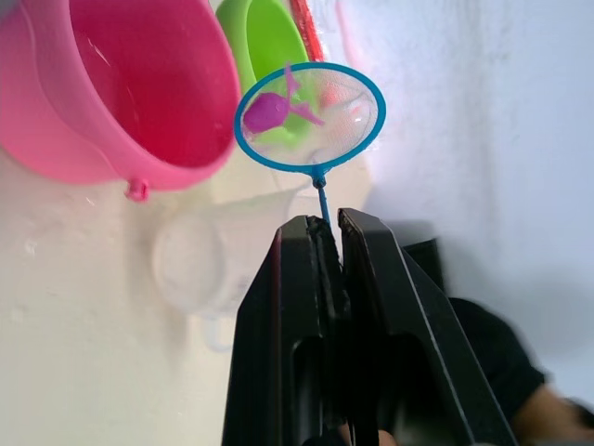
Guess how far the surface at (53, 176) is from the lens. ~20.0 centimeters
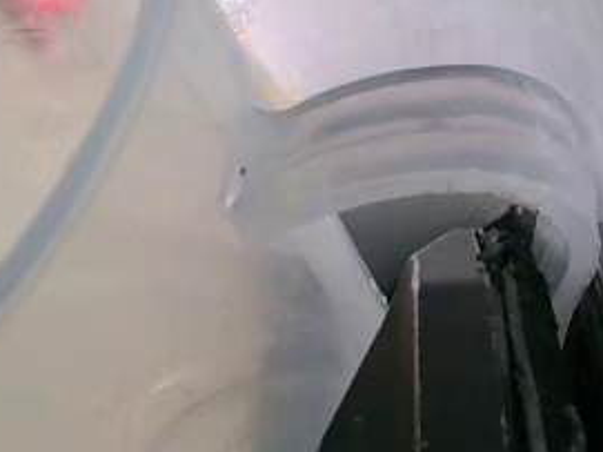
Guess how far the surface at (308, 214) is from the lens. ~8.2 centimeters
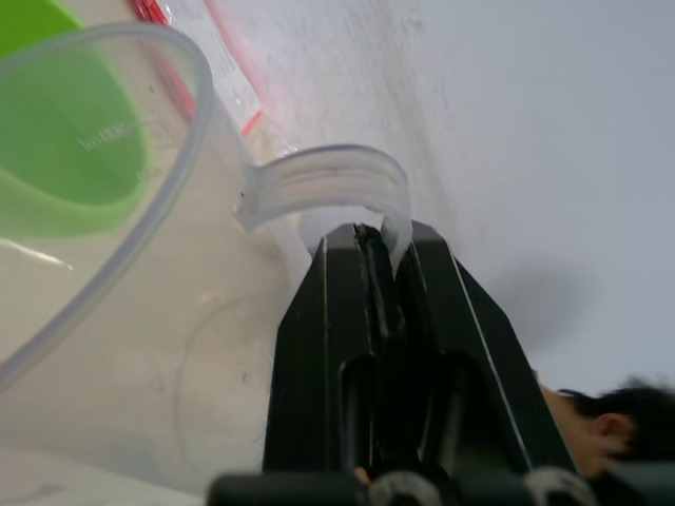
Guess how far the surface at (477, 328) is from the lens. ~6.2 centimeters
